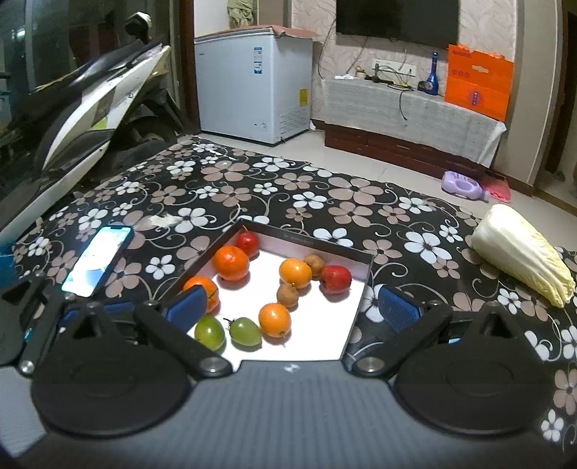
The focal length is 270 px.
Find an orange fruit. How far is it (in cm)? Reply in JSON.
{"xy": [273, 315], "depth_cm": 23.7}
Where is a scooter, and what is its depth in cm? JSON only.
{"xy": [105, 116], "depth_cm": 83.2}
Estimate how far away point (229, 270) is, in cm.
28.5
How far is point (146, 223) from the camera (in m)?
0.399
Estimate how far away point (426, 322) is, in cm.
7.4
